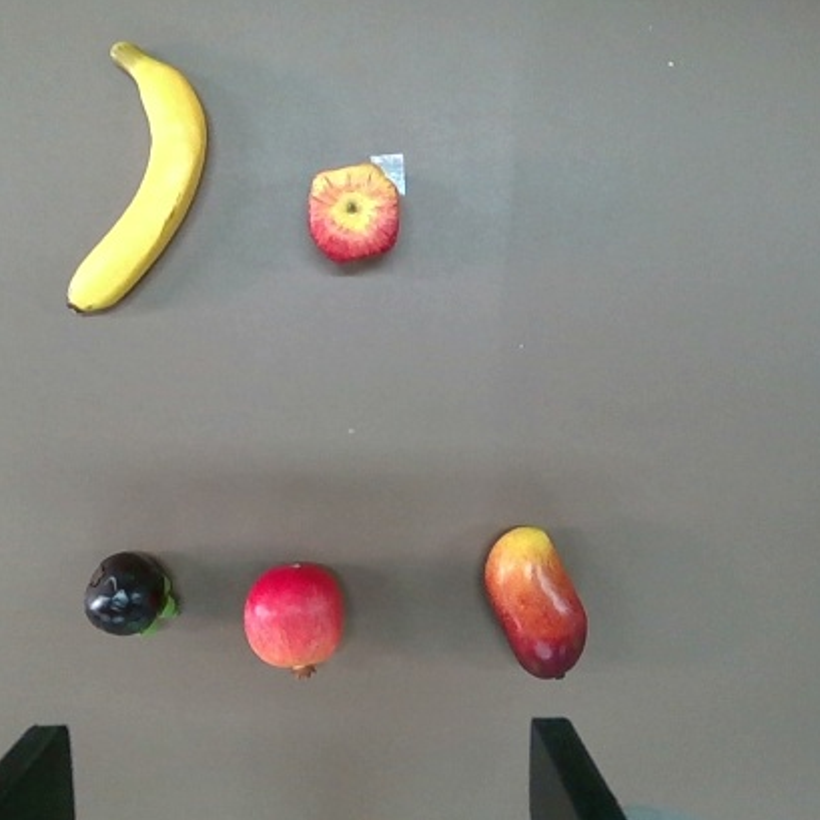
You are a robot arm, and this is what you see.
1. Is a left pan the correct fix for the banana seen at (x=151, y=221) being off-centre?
Yes.
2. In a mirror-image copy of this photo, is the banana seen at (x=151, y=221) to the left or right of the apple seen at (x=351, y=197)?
Right.
